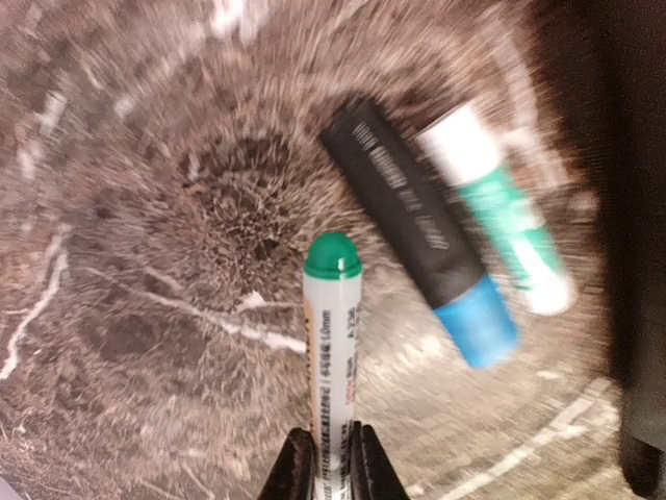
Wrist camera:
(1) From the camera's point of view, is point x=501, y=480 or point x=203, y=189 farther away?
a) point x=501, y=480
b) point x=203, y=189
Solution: a) point x=501, y=480
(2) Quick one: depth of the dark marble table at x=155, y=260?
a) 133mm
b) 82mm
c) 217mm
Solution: a) 133mm
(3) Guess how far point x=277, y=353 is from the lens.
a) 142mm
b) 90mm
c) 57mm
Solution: a) 142mm
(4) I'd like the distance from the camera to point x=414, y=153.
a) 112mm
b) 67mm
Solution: a) 112mm
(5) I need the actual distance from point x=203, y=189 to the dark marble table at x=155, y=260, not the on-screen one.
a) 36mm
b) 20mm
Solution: a) 36mm
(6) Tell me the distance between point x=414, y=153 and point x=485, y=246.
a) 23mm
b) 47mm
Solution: b) 47mm
